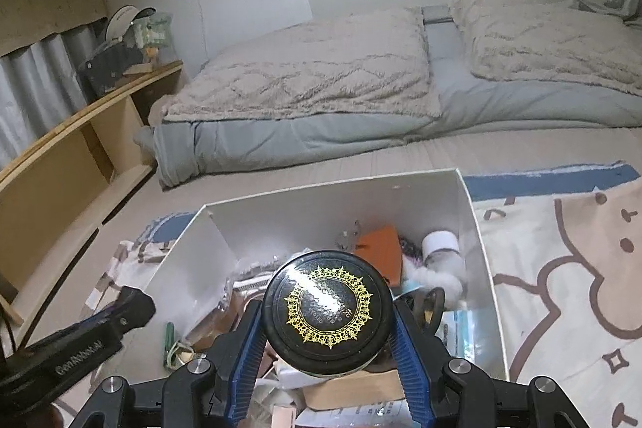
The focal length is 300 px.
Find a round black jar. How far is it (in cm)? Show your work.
Pixel: (327, 316)
Endpoints: (262, 313), (393, 313)
Size in pixels = 393 - 262 = 131 px
True size: about 4.6 cm
Distance from the camera = focal length * true size / size in pixels = 300 * 4.6 / 131 = 10.5 cm
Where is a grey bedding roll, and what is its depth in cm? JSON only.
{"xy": [285, 137], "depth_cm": 64.3}
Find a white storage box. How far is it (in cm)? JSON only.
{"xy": [479, 247], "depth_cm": 19.6}
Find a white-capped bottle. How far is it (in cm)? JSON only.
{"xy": [442, 252], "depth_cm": 28.8}
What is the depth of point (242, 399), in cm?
7.3
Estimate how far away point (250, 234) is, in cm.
37.3
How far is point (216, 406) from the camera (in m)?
0.062
